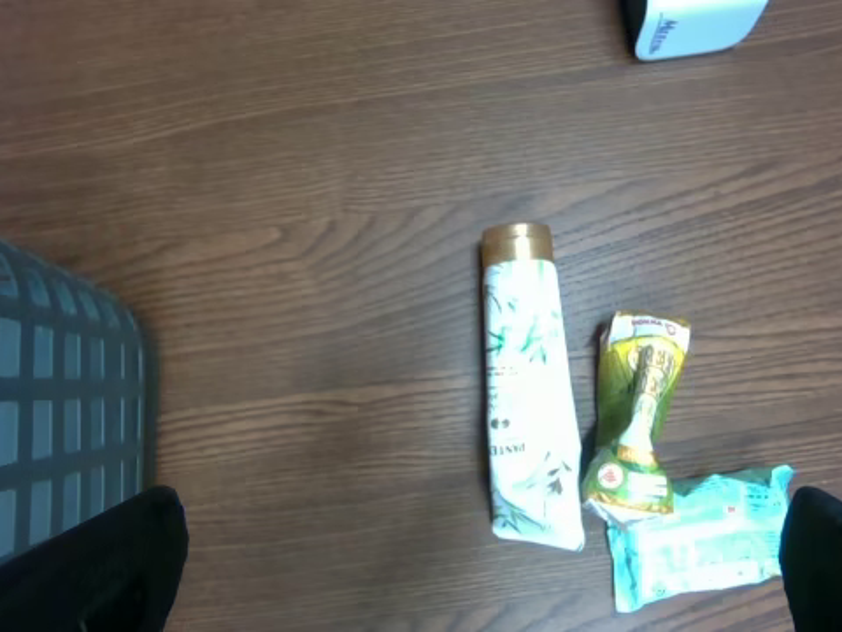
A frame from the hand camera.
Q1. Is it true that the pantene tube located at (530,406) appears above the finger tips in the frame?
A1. yes

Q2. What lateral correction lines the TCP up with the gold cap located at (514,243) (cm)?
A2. right 2.8

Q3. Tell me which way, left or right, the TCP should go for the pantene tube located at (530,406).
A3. right

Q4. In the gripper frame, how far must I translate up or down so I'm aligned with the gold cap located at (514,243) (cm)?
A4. down 4.9

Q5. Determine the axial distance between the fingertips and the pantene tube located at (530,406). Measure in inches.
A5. 9.0

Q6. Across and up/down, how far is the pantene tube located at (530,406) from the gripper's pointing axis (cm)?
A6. right 3.7, down 13.7

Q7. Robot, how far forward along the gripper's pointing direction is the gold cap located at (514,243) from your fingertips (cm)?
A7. 28.9

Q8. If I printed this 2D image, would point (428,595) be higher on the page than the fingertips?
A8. no

